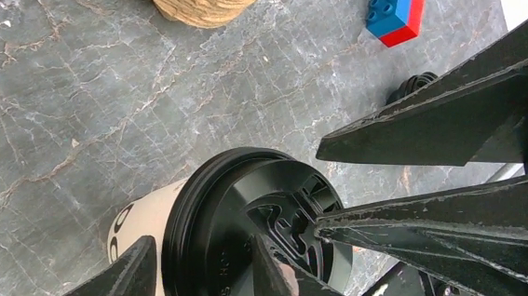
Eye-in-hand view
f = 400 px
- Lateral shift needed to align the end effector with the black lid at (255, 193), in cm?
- right: 2.0 centimeters
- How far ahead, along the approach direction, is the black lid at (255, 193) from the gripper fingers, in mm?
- 18 millimeters
